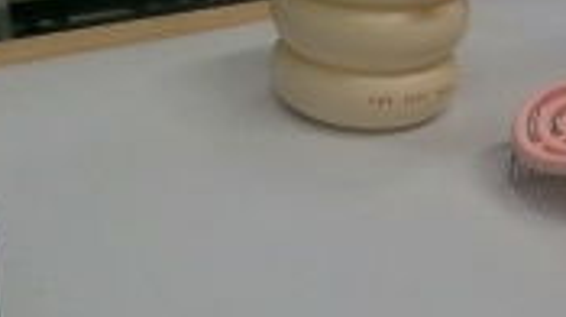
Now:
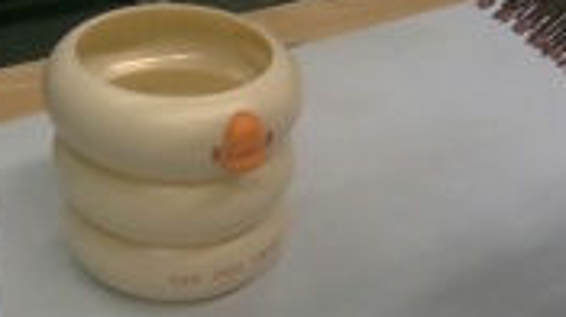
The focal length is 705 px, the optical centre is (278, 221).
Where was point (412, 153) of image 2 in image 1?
[560, 56]
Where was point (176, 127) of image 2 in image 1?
out of view
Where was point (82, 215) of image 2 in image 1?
[294, 52]
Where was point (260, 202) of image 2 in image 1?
[444, 36]
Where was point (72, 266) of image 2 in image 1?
[276, 112]
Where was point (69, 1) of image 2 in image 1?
hidden
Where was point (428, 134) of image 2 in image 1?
out of view
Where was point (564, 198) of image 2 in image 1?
out of view
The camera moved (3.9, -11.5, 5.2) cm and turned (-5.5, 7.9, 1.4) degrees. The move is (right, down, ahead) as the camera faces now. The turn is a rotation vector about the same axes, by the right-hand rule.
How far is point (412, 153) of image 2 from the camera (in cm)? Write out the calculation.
Same point in image 1: (560, 56)
Lens distortion: small
Without the rotation = (560, 56) rotated by (5.5, -7.9, -1.4) degrees = (454, -14)
Parallax in y = -14 − 153 = -167 px
Pixels from centre = -14 − 221 = -235 px
Depth = (focal length × move down − pixels from centre × move ahead) ÷ parallax = (705 × (-11.5) − (-235) × 5.2) ÷ (-167) = (-8107.5 − (-1222)) ÷ (-167) = -6885.5 ÷ (-167) = 41.2 cm
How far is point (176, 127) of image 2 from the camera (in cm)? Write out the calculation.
Same point in image 1: out of view, so can't triangulate
Depth ≈ 24.7 cm
